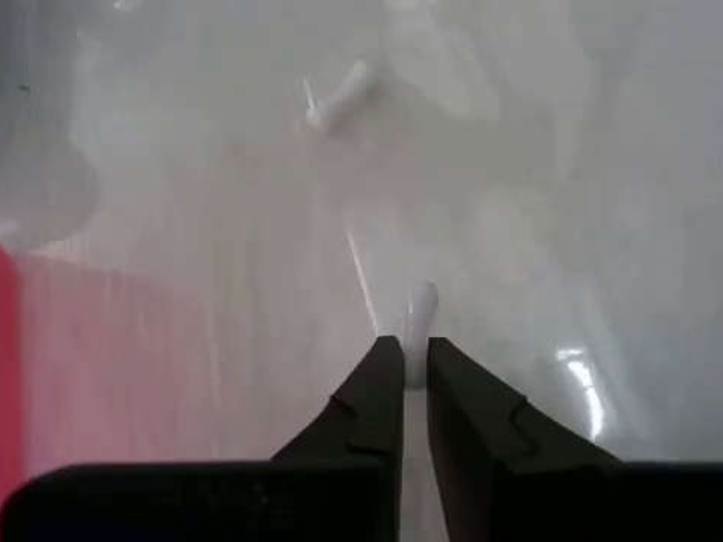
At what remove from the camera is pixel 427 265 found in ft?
0.407

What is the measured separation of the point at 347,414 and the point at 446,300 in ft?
0.185

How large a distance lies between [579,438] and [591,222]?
69 mm

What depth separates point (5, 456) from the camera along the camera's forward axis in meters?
0.127

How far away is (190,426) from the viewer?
126mm

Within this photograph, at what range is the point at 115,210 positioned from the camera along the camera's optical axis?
158mm

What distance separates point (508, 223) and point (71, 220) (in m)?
0.138

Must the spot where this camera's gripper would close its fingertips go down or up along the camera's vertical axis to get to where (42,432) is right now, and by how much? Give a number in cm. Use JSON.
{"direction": "down", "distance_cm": 2.5}

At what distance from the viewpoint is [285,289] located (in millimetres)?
132

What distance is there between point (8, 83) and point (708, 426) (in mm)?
257

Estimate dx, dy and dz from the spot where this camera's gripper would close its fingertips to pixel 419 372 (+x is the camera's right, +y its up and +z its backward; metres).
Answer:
(-0.001, 0.000, 0.015)

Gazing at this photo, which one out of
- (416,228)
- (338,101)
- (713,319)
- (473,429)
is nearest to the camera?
(473,429)

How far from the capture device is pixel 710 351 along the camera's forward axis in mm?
101

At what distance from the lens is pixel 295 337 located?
0.415 feet

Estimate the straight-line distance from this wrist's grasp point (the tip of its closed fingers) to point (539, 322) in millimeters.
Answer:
30

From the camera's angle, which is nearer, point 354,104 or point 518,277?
point 518,277

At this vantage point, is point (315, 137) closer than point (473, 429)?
No

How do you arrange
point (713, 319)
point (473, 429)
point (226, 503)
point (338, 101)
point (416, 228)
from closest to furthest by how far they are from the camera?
point (226, 503)
point (473, 429)
point (713, 319)
point (416, 228)
point (338, 101)

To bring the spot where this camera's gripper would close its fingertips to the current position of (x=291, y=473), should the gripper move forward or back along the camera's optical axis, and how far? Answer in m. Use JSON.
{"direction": "back", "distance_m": 0.074}

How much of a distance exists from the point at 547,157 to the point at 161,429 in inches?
4.84

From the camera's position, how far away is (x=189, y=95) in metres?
0.167

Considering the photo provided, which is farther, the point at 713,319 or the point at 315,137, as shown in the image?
the point at 315,137

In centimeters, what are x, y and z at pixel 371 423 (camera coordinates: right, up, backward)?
(0.1, -2.1, -6.7)

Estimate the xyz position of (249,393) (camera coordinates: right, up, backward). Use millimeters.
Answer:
(-29, -31, -125)

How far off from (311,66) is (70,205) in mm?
93

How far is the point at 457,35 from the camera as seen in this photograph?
14.7 cm

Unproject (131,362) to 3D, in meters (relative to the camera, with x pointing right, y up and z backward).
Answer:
(-0.064, -0.026, -0.137)
